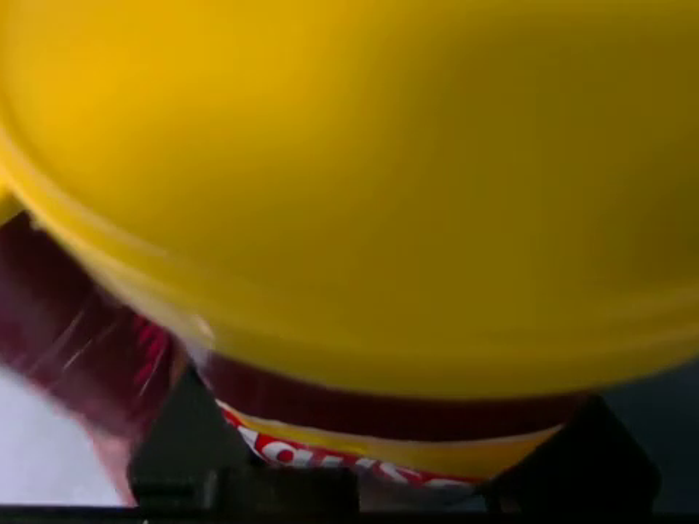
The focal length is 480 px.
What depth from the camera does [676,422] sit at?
281mm

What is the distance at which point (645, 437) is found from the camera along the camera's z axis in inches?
11.01

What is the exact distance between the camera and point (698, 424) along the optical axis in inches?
11.06

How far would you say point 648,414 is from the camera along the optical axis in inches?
11.23

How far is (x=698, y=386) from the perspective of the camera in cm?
29.4

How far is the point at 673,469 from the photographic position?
0.270m
